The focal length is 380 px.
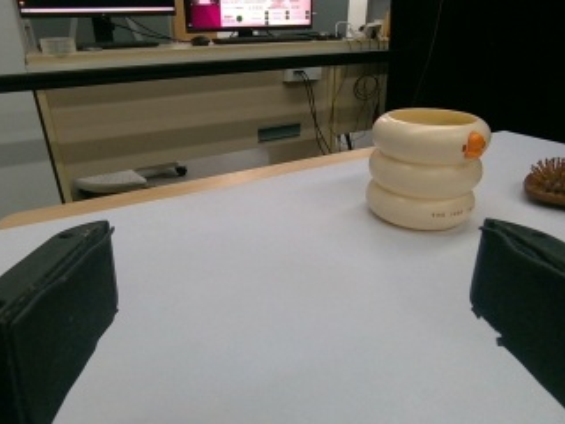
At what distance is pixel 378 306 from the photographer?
27.4 centimetres

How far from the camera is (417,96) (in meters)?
1.499

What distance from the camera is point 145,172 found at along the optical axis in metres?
2.214

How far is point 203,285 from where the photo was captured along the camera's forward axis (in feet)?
0.959

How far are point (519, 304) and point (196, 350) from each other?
191mm

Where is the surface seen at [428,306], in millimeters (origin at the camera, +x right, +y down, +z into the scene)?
(101, 66, 276)

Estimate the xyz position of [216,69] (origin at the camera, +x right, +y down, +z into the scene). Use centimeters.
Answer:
(-20.0, -42.7, 113.6)

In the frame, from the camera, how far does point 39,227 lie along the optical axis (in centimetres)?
37.3

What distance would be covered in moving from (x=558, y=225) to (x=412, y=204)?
153 millimetres

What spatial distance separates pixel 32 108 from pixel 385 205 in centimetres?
124.1

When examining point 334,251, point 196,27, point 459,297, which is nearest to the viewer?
point 459,297

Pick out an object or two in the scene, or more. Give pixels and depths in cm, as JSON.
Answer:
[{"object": "cup", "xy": [426, 166], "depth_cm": 34.6}]

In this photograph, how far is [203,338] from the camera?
0.242 metres

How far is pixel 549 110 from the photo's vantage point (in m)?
1.369

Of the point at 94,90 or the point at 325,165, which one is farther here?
the point at 94,90

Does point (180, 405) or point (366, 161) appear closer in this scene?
point (180, 405)

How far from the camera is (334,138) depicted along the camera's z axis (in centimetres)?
183.2

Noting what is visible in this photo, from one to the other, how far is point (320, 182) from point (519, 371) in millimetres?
308
